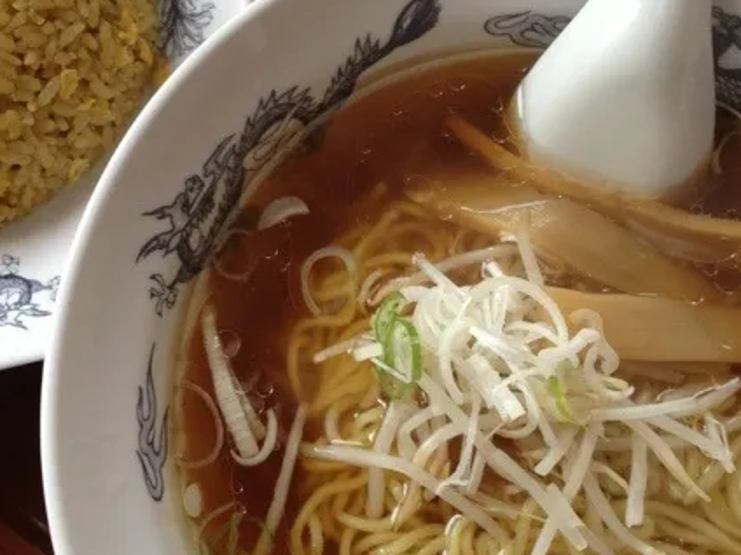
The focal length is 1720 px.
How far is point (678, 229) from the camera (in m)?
0.448
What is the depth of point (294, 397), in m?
0.443
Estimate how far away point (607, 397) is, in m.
0.420
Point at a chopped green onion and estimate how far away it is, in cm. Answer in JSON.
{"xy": [397, 349], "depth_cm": 42.3}
